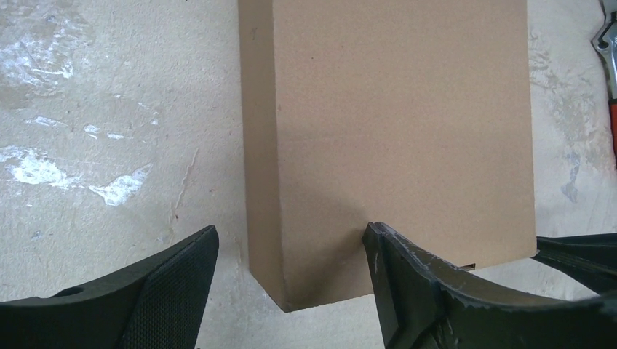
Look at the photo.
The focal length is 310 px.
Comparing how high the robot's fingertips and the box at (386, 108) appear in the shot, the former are lower.
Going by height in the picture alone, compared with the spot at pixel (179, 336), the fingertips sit higher.
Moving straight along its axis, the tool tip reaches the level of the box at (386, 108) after 2.0 in.
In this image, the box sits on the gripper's right.
